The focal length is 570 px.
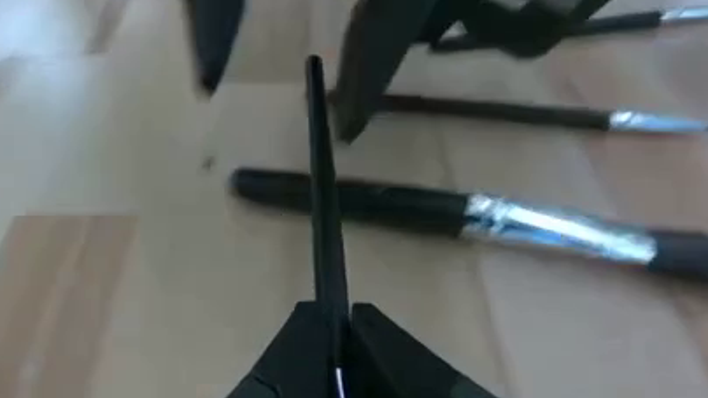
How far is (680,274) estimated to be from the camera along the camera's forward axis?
5.96 inches

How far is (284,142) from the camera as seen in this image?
18.9 cm

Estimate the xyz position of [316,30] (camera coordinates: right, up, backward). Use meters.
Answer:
(-0.017, 0.073, -0.252)

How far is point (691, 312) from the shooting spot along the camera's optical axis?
0.475 feet

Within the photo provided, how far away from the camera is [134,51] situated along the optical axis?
0.234 metres

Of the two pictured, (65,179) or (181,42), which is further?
(181,42)

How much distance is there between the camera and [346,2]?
27.4cm

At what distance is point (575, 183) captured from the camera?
0.180 m

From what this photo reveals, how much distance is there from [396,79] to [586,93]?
0.223 ft

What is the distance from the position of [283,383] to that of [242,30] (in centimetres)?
20.9

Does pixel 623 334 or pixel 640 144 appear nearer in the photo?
pixel 623 334

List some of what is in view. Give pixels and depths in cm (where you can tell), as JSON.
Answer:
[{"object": "thin brush handle", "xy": [321, 207]}, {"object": "silver-ferruled brush", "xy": [493, 223], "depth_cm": 15.5}]

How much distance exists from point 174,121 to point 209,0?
5.6 centimetres

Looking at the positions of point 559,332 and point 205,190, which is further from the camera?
point 205,190

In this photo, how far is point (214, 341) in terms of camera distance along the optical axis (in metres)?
0.129

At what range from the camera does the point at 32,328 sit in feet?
0.420

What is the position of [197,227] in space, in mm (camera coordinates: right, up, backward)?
(-45, -8, -157)

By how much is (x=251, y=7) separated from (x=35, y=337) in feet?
0.623
